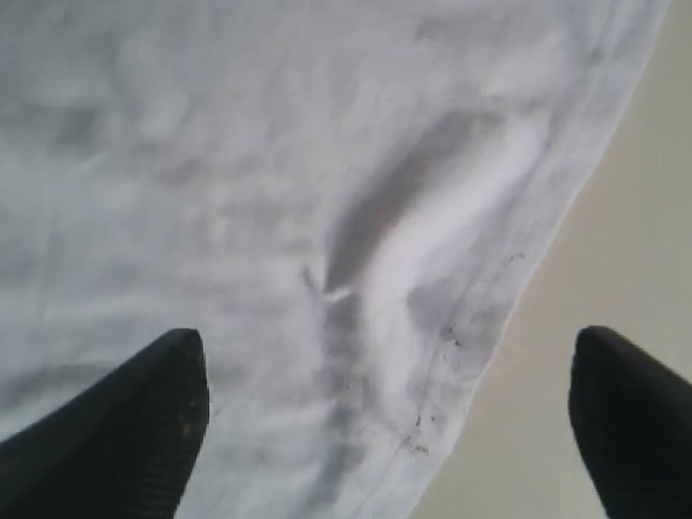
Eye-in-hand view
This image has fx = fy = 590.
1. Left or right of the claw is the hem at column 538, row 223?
Right
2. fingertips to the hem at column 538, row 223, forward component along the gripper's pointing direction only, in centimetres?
11 cm
